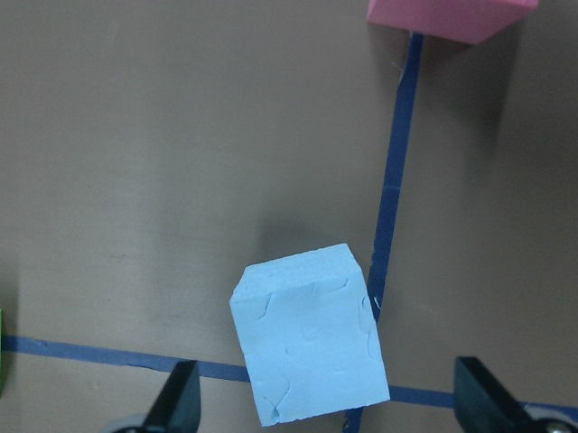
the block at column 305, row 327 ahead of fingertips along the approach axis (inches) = 0.9
